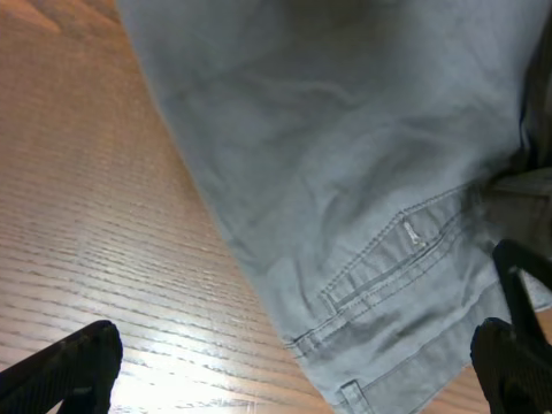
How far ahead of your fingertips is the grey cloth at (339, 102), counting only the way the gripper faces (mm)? 168 mm.
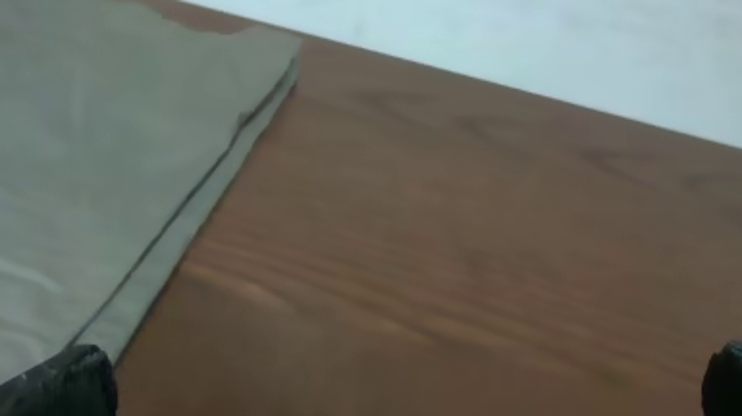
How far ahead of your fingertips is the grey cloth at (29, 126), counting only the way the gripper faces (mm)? 266 mm.
